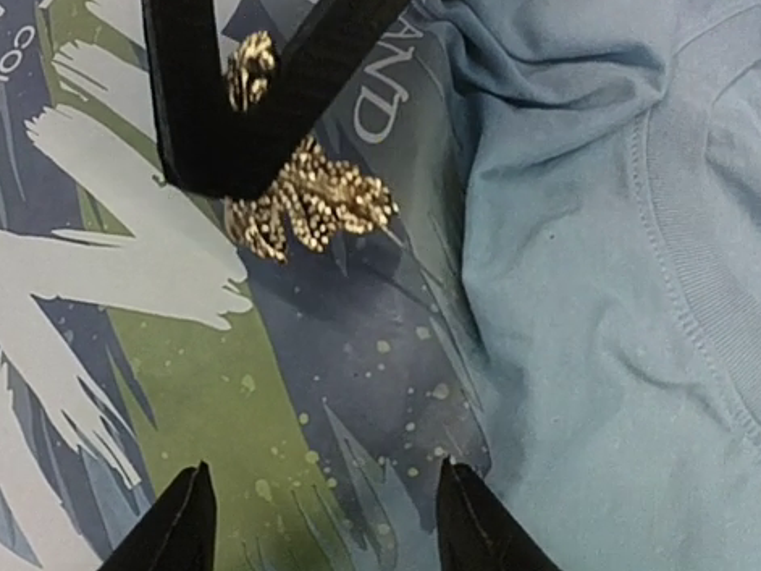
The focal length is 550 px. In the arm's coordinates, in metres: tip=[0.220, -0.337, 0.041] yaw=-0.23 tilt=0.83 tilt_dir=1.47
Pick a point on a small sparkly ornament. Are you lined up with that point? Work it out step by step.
Small sparkly ornament: pixel (327, 198)
Going straight down, the gripper lands at: (342, 478)
Error right in the image ≈ 0.004 m
Error up in the image ≈ 0.053 m
Image right, in the arm's axes = (cos(yaw), sin(yaw)) = (cos(-0.23), sin(-0.23)) = (0.974, -0.228)
Image up, in the arm's axes = (-sin(yaw), cos(yaw)) = (0.228, 0.974)
Move = error right × image right + error up × image up = 0.004 × (0.974, -0.228) + 0.053 × (0.228, 0.974) = (0.016, 0.051) m
Goal = tip + move = (0.220, -0.337) + (0.016, 0.051) = (0.236, -0.286) m
Length of the move = √(0.016² + 0.051²) = 0.053 m
Lined up (within 0.02 m)? 0.053 ≥ 0.02, so no
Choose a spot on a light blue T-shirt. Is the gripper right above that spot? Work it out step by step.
Light blue T-shirt: pixel (635, 33)
Going straight down, the gripper lands at: (342, 478)
Error right in the image ≈ 0.093 m
Error up in the image ≈ 0.113 m
Image right, in the arm's axes = (cos(yaw), sin(yaw)) = (cos(-0.23), sin(-0.23)) = (0.974, -0.228)
Image up, in the arm's axes = (-sin(yaw), cos(yaw)) = (0.228, 0.974)
Move = error right × image right + error up × image up = 0.093 × (0.974, -0.228) + 0.113 × (0.228, 0.974) = (0.116, 0.089) m
Goal = tip + move = (0.220, -0.337) + (0.116, 0.089) = (0.336, -0.248) m
Length of the move = √(0.116² + 0.089²) = 0.146 m
Lined up (within 0.02 m)? 0.146 ≥ 0.02, so no
